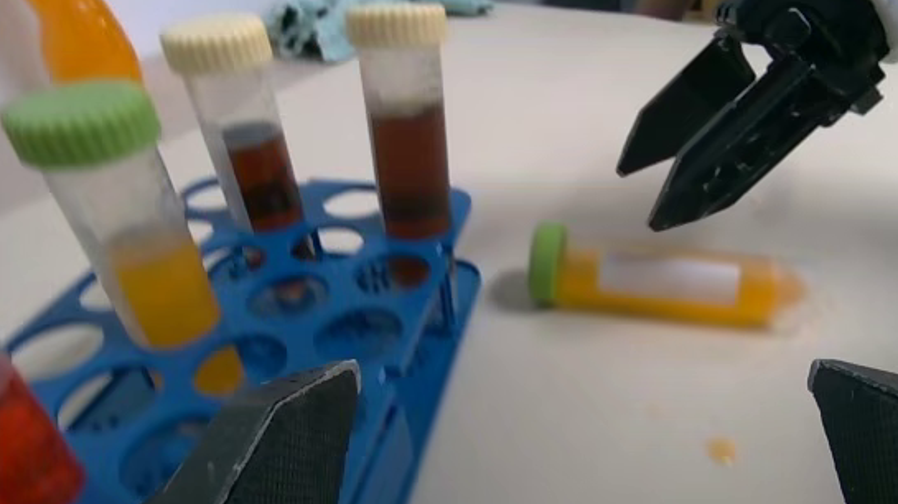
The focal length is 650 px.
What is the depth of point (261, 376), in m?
0.198
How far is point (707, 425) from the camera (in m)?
0.225
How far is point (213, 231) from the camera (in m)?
0.251
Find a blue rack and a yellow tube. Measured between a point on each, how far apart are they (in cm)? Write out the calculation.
Blue rack: at (134, 432), depth ≈ 17.2 cm
Yellow tube: at (697, 287), depth ≈ 26.2 cm
Gap across the image ≈ 17.9 cm
Depth gap = 26.2 − 17.2 = 9.0 cm
Distance = √(gap across the image² + depth gap²) = √(17.9² + 9.0²) = 20.0 cm
